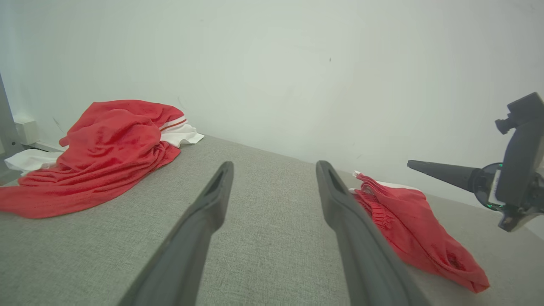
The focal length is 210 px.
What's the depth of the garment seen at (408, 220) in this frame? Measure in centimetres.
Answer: 27.6
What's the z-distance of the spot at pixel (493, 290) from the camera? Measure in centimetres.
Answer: 26.4
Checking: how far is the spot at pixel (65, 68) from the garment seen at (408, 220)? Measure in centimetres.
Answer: 99.4
